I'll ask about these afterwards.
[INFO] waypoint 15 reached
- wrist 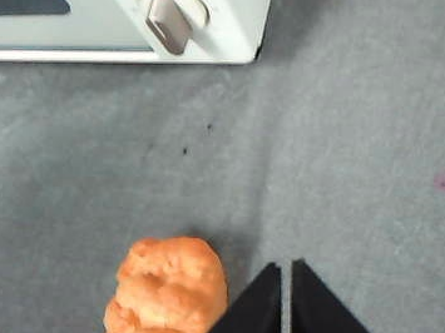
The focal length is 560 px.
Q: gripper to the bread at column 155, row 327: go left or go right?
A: left
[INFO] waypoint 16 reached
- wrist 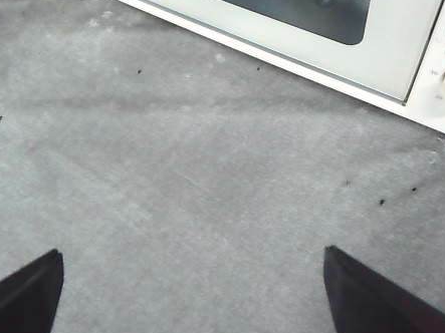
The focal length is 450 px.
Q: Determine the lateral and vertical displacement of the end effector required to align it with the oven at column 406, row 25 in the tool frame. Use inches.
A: 4.2 in to the right, 2.0 in up
